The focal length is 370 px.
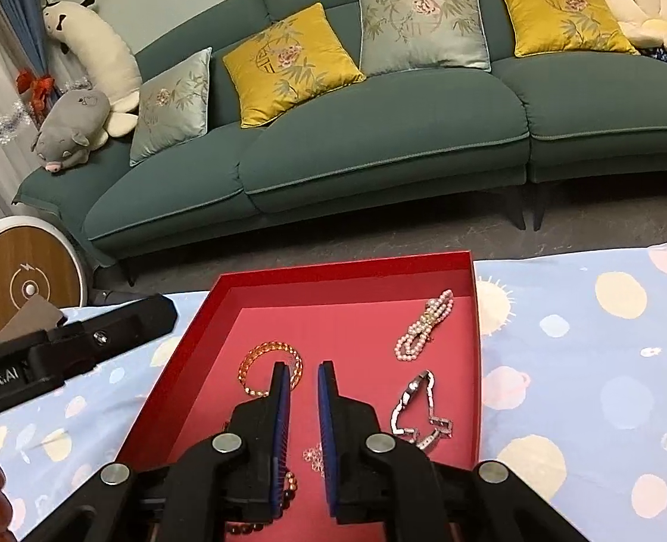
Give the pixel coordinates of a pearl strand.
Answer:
(423, 327)

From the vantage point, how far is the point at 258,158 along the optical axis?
87.7 cm

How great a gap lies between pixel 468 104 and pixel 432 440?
73.7 centimetres

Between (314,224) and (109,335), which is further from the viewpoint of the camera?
(314,224)

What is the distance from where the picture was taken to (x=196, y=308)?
0.404 metres

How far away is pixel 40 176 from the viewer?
1040 millimetres

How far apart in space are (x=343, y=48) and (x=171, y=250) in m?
1.070

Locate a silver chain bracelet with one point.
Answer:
(420, 411)

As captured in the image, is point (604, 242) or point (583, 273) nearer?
point (583, 273)

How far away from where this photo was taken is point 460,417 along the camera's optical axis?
222 millimetres

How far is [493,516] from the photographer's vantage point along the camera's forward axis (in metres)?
0.052

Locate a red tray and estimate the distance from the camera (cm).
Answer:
[349,268], 31.1 cm

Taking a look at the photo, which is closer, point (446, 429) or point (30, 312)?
point (446, 429)

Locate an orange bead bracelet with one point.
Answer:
(268, 354)

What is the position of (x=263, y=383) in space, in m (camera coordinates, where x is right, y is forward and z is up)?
(-0.058, 0.295, -0.095)

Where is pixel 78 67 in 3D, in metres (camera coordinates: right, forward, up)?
(-1.360, 1.414, 1.134)

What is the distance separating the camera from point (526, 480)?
17.2cm

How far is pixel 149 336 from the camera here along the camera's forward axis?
13.5cm

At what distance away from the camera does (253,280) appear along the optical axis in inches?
13.71

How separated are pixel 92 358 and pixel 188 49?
162.3 cm

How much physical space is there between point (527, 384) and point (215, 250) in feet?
4.183
